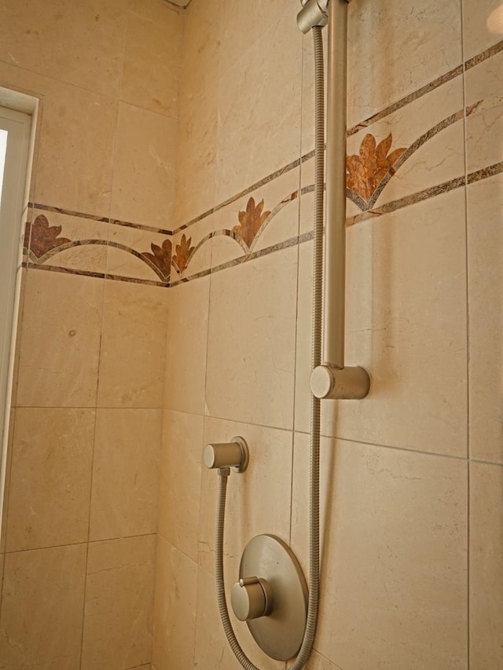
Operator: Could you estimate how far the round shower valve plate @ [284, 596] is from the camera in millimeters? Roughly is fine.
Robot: 949mm.
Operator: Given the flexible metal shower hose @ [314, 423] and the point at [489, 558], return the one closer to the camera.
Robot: The point at [489, 558].
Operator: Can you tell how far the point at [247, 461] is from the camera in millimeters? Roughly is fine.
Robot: 1093mm.
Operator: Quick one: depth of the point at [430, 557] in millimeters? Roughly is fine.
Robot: 771mm.
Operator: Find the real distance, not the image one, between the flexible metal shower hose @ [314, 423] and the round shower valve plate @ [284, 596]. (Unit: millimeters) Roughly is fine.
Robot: 253mm.
